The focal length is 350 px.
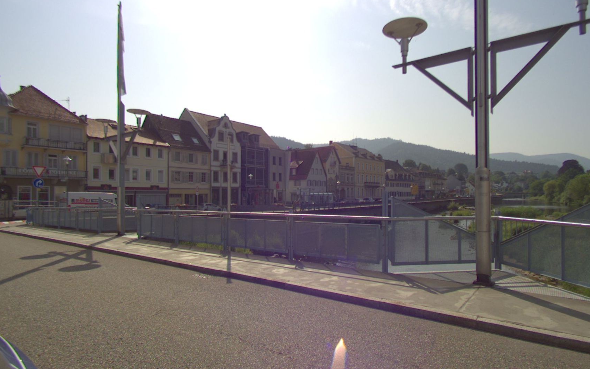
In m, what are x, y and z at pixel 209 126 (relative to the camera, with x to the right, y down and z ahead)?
(-14.88, -9.79, 60.34)

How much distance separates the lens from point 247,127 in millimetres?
72415

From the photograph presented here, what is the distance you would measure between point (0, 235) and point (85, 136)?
1155 inches

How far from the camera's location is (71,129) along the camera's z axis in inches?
1568

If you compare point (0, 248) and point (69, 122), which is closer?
point (0, 248)

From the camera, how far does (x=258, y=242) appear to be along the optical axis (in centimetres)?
837

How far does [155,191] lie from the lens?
158 ft

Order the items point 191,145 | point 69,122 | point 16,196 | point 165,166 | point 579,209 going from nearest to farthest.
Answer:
point 579,209 → point 16,196 → point 69,122 → point 165,166 → point 191,145

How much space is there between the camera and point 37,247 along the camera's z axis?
1108 cm

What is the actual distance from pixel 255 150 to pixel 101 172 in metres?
28.8

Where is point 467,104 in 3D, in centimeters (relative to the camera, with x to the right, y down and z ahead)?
(284, -128, 572)

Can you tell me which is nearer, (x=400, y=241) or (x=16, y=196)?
(x=400, y=241)

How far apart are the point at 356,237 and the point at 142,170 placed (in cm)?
4577

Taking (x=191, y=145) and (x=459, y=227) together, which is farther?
(x=191, y=145)

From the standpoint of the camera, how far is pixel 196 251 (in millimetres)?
28019

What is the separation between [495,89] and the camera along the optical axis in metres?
5.50

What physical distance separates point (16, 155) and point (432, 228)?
42815 millimetres

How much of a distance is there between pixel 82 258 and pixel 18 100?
39012 millimetres

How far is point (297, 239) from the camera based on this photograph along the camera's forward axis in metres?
7.63

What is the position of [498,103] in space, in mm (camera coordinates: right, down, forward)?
(3197, -1242, 5461)

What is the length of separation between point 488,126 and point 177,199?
166ft

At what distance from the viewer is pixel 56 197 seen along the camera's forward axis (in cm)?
3269

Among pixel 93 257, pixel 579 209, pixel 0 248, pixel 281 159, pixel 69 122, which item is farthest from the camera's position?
pixel 281 159
